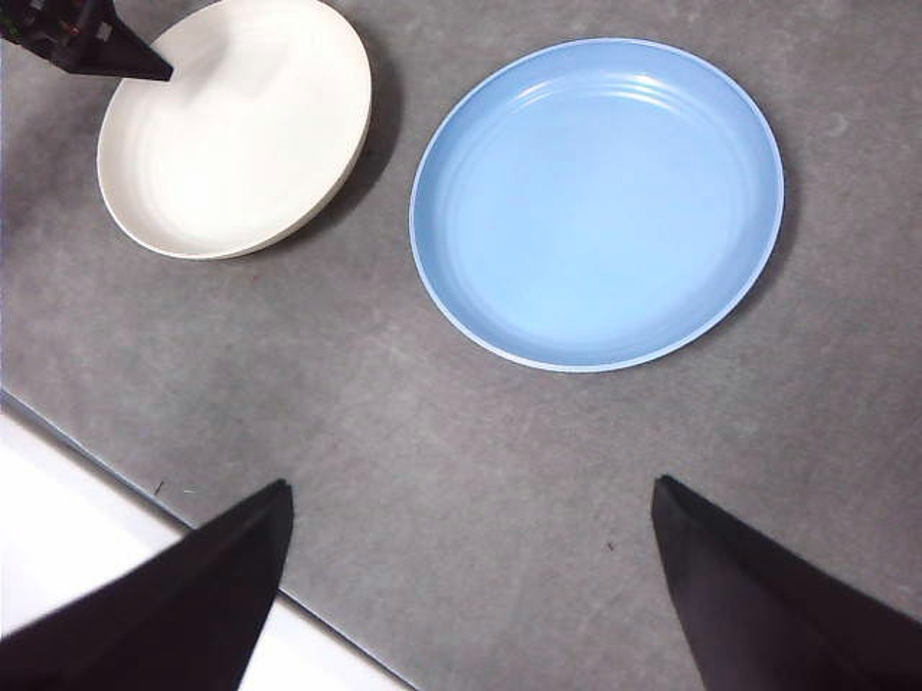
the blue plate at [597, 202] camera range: 376 millimeters
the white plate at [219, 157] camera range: 449 millimeters
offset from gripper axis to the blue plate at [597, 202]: 72 millimeters right; 12 millimeters up
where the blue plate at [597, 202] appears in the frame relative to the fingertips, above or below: above
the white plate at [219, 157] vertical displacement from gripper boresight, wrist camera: 29 millimeters up
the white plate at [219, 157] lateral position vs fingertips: 174 millimeters left
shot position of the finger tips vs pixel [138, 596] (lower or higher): higher
